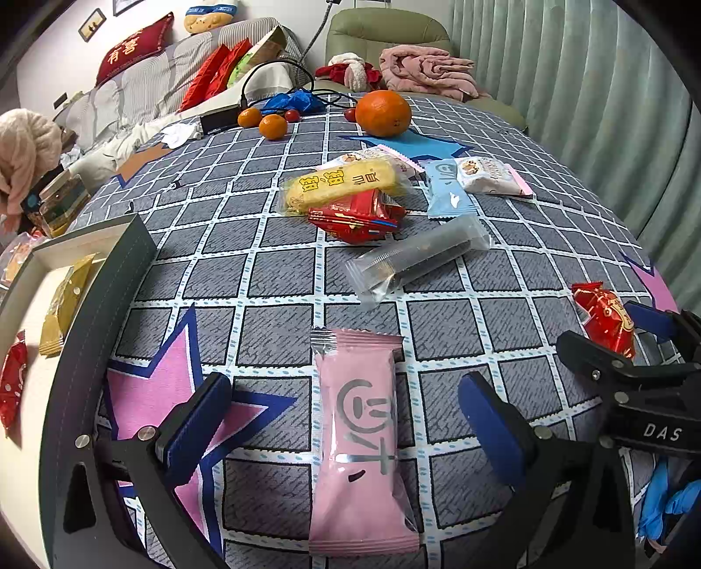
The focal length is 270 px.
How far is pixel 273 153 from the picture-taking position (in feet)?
0.84

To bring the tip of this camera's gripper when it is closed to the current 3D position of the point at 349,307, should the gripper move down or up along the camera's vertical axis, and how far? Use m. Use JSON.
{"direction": "up", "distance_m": 0.030}

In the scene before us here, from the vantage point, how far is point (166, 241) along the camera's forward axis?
17.2 cm

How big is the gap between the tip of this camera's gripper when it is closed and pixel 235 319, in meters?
0.06

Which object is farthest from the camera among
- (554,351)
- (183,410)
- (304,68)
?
(304,68)

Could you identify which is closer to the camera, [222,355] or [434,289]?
[222,355]

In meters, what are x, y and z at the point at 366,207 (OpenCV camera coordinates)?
(0.012, -0.050, 0.140)

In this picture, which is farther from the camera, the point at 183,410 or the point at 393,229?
the point at 393,229

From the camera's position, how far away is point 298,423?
0.330ft

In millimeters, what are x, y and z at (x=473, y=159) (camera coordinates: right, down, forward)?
(123, -134, 212)

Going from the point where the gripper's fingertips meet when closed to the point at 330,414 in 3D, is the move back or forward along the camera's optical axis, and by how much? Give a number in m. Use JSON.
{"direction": "back", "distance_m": 0.036}

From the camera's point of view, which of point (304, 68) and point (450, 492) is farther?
point (304, 68)

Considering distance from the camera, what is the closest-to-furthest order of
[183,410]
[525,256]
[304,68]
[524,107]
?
[183,410]
[525,256]
[524,107]
[304,68]

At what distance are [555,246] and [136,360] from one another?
30.4cm

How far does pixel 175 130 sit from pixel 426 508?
0.56 meters

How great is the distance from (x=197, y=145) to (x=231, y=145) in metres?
0.07

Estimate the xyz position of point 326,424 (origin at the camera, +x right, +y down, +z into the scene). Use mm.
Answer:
(-7, 48, 94)

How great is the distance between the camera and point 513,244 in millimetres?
166

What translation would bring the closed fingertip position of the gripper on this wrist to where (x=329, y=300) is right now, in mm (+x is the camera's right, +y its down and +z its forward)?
(-7, -34, 7)

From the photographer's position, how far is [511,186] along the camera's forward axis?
0.19 m

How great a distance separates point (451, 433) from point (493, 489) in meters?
0.03

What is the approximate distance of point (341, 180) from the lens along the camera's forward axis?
0.17 metres

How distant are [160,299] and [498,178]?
0.28 m

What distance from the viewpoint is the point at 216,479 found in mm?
83

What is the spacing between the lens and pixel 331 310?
134 millimetres

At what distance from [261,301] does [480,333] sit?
11.5 cm

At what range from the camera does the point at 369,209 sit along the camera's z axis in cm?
13.9
